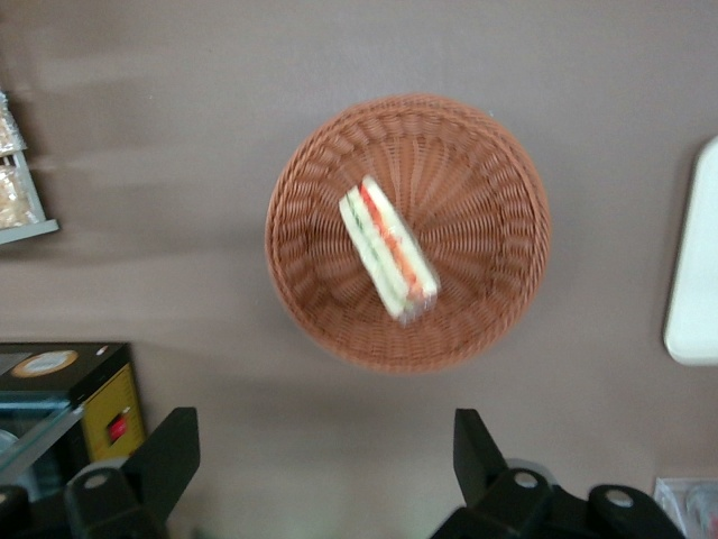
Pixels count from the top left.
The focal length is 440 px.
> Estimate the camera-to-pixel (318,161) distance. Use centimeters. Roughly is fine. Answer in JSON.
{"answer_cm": 45}
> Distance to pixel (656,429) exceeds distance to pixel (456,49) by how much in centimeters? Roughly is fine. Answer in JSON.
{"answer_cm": 12}
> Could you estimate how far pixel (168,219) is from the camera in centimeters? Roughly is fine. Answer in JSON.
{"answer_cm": 51}
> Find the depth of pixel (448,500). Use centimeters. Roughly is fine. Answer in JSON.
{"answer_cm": 61}
